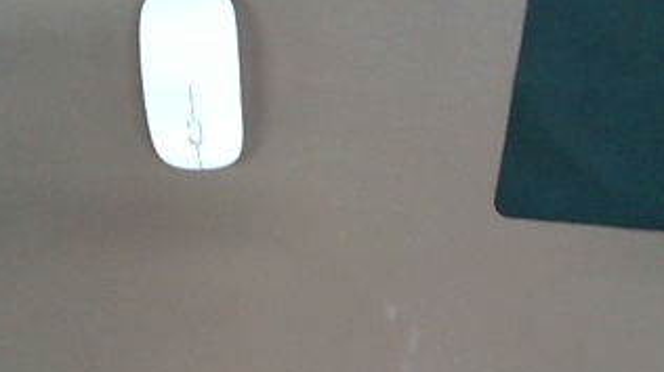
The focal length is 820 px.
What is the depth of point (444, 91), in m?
0.49
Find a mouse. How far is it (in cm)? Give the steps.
Position in the image: (190, 28)
Opposite edges: (142, 78), (239, 73)
Apparent size = √((239 - 142)² + (78 - 73)²) = 97 px
Real size ≈ 5.8 cm
Depth = focal length × real size / apparent size = 820 × 5.8 / 97 = 49.0 cm
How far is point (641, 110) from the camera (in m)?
0.49
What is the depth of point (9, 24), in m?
0.49
